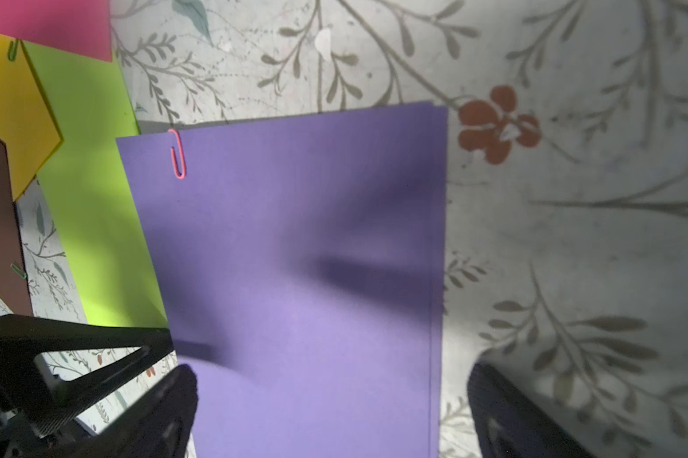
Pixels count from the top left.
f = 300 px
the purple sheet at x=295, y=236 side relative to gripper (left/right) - Left
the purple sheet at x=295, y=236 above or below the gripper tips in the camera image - Above
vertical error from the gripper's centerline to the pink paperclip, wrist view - Up 5.7 centimetres
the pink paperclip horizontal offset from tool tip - Left 7.7 centimetres
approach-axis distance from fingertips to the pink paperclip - 7.7 centimetres
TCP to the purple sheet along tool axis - 3.9 centimetres
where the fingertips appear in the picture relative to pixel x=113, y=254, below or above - Below
